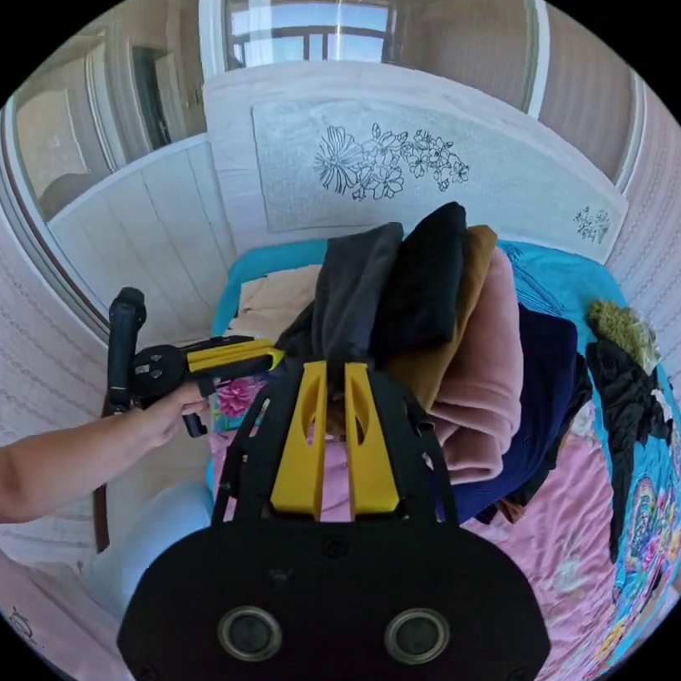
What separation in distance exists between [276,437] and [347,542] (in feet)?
0.14

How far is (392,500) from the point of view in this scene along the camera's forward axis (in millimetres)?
55

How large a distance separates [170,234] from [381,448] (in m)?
0.79

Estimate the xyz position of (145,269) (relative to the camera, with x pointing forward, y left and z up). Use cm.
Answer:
(60.4, 64.6, 25.4)

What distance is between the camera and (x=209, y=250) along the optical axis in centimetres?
63.9

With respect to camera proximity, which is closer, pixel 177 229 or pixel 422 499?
pixel 422 499

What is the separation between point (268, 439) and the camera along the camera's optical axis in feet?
0.24

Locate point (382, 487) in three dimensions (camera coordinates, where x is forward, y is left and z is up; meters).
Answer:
(0.059, -0.012, -0.042)

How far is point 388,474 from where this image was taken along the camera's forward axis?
0.205ft

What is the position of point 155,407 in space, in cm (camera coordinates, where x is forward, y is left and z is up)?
(15.8, 16.1, -5.4)

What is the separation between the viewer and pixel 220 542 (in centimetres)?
3.7

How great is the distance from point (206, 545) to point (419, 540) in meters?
0.05

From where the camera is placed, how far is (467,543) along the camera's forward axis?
37mm

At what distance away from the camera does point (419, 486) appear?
58 millimetres

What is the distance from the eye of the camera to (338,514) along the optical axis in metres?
0.26

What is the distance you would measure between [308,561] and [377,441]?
45 millimetres

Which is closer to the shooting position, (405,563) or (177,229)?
(405,563)

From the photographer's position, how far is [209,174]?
1.495 feet

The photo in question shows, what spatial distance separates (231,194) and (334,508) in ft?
2.35
